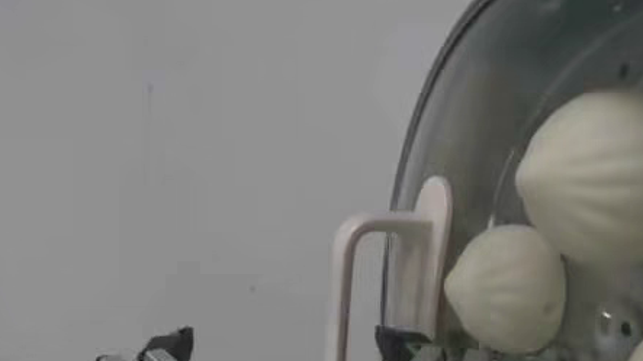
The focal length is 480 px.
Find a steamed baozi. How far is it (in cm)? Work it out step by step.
Pixel: (614, 199)
Edges: (613, 92), (613, 261)
Size in the image = 261 - 92 = 169 px
Real size ≈ 7.1 cm
Distance from the camera = focal length · real size / size in the image = 480 · 7.1 / 169 = 20.2 cm
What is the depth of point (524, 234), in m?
0.27
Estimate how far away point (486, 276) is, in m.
0.27
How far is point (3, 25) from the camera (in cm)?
54.2
